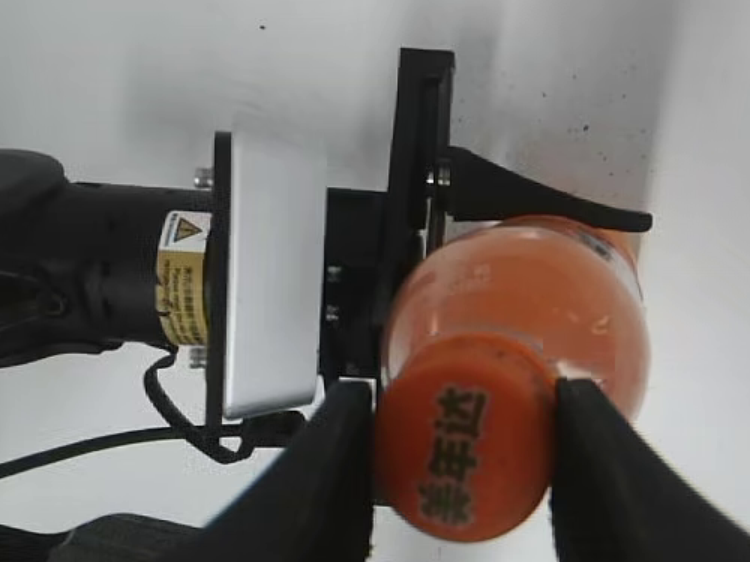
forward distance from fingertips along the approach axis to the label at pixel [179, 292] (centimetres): 10.8
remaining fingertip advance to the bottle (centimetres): 2.8
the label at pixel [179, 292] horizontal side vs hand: left
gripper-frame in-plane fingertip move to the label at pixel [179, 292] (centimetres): left: 8.7, down: 2.4
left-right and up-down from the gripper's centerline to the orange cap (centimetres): left: 0.0, up: 1.1
